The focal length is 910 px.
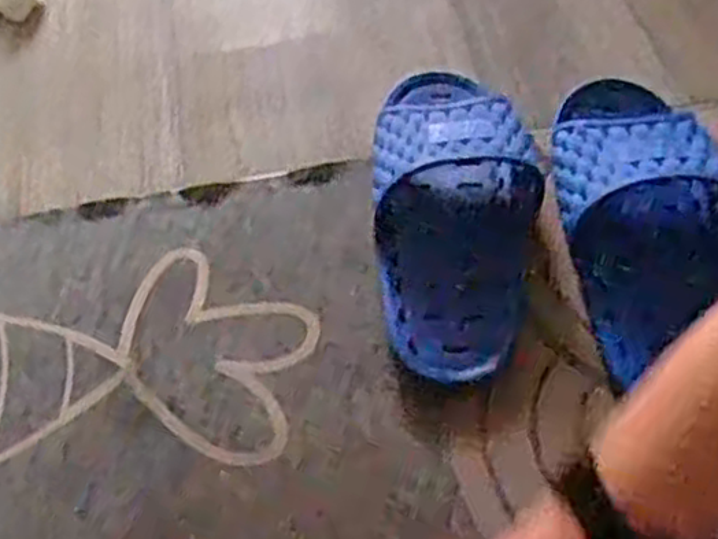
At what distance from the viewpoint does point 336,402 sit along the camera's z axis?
58.5 centimetres

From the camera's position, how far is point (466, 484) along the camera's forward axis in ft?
1.822

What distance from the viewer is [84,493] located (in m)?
0.553

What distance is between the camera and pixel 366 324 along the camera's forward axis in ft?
1.994

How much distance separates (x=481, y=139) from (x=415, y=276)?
10.4cm

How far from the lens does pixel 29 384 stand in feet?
1.953

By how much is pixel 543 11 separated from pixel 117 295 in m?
0.440

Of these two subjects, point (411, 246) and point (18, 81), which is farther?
point (18, 81)

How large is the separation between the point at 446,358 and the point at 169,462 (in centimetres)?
18.6

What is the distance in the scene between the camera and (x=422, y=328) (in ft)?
1.973

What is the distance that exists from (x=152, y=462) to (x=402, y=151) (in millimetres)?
271

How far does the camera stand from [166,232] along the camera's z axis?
2.162 feet

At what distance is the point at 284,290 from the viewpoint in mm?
627

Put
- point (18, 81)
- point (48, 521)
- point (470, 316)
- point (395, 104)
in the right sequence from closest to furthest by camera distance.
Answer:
point (48, 521) < point (470, 316) < point (395, 104) < point (18, 81)

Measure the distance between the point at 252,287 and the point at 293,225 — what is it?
0.058 metres

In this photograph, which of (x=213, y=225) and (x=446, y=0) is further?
(x=446, y=0)

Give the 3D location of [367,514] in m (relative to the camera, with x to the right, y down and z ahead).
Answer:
(0.005, 0.146, 0.551)

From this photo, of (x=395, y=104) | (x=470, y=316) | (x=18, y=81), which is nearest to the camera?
(x=470, y=316)

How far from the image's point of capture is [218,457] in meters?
0.568

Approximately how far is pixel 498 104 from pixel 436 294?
153 millimetres

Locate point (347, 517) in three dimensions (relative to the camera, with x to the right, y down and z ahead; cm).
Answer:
(-0.8, 14.8, 55.0)

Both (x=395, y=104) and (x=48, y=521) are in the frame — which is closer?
(x=48, y=521)

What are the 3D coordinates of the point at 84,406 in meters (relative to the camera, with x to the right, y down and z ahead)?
(-0.179, 0.089, 0.584)
